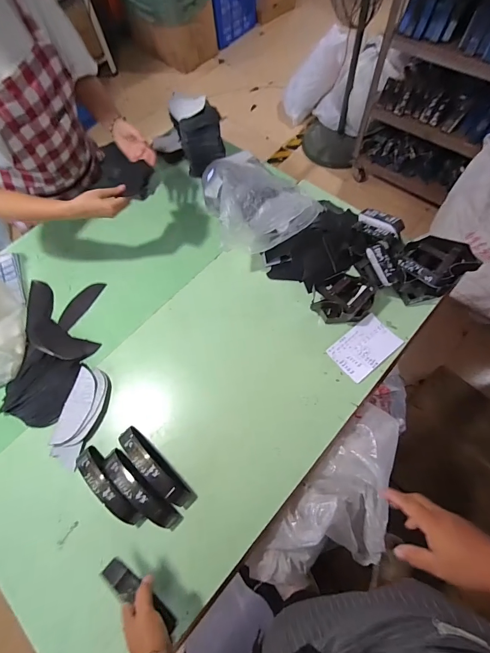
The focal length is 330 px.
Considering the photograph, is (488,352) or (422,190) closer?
(488,352)

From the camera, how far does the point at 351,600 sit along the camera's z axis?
1.764ft

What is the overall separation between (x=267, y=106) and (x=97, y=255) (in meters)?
1.971

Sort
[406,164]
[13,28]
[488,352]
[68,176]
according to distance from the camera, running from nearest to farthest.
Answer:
[13,28]
[68,176]
[488,352]
[406,164]

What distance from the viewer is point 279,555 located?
654 millimetres

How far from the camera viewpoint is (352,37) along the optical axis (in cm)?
167.8

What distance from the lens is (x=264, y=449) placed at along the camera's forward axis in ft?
2.272

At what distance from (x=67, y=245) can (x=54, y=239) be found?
0.049 meters

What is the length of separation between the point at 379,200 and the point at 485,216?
605 millimetres

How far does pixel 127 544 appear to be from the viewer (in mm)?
615

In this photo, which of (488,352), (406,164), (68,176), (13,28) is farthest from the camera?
(406,164)

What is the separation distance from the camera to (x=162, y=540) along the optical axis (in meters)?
0.627

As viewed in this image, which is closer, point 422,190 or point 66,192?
point 66,192

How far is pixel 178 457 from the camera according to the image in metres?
0.697

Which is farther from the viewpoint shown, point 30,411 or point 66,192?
point 66,192

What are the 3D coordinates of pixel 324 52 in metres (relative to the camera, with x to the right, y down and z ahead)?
(0.443, -1.520, 1.819)

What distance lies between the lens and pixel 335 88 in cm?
189.9

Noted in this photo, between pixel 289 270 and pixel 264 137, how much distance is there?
1.737m

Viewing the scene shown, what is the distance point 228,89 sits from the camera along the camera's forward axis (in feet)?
7.641

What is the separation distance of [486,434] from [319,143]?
1784 mm

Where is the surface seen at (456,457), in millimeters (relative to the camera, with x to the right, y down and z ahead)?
(822, 510, 1276)

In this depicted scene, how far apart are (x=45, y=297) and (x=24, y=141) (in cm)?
38.2

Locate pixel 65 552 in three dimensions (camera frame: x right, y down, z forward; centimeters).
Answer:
(-34.3, 43.3, 62.8)
